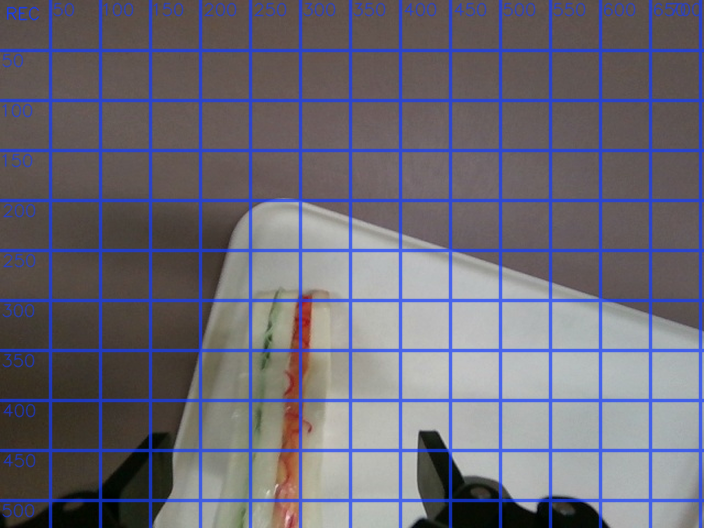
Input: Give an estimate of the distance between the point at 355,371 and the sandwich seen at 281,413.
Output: 7 centimeters.
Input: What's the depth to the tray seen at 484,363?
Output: 29 centimeters.
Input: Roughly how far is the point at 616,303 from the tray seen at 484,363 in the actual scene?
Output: 10 centimeters.
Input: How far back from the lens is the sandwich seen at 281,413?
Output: 23 centimeters.
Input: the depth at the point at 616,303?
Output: 29 centimeters.
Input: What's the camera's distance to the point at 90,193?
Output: 26 centimeters.
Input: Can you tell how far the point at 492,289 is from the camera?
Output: 29 centimeters.
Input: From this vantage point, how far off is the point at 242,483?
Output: 21 centimeters.
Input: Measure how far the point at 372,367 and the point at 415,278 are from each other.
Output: 7 centimeters.
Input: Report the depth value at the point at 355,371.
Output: 29 centimeters.
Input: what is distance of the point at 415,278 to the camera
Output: 28 centimeters.
